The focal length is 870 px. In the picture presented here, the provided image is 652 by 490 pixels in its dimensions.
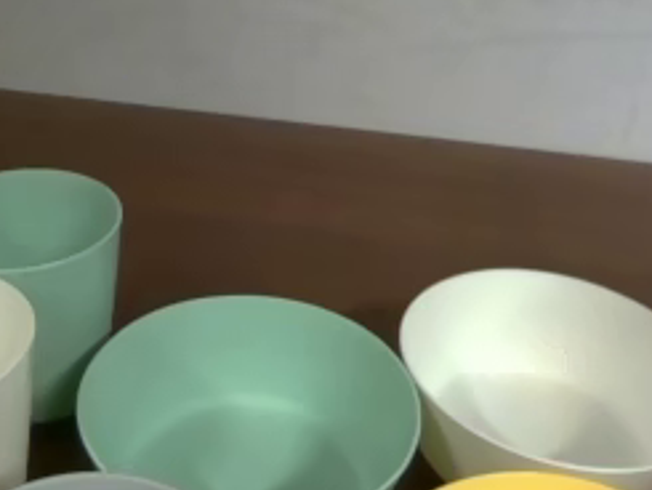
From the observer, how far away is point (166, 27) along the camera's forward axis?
616 mm

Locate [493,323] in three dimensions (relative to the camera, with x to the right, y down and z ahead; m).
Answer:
(0.073, 0.035, 0.392)

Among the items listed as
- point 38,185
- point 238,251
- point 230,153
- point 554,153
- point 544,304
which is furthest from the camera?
point 554,153

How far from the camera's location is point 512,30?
0.588m

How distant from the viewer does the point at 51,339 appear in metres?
0.322

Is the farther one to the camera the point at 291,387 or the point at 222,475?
the point at 291,387

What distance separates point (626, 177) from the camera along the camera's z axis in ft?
1.976

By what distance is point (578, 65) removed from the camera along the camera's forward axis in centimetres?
59.5

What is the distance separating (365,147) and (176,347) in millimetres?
299

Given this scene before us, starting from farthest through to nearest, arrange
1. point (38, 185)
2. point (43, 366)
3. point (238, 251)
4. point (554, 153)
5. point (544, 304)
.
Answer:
point (554, 153) → point (238, 251) → point (544, 304) → point (38, 185) → point (43, 366)

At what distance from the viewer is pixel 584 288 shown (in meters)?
0.387

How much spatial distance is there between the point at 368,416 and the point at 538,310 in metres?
0.102

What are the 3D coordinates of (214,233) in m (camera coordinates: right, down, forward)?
(-0.065, -0.007, 0.496)

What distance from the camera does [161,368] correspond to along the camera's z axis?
343 mm

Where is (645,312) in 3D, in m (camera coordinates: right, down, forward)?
(0.133, 0.028, 0.374)

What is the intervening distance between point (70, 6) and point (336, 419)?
406 mm

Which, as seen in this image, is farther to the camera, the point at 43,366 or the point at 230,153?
the point at 230,153

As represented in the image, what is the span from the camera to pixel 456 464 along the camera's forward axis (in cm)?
31.6

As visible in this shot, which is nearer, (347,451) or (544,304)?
(347,451)

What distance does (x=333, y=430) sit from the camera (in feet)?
1.164

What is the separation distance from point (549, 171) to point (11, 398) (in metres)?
0.433

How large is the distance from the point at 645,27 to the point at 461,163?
147 mm

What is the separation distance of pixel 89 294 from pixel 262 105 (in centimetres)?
33.7
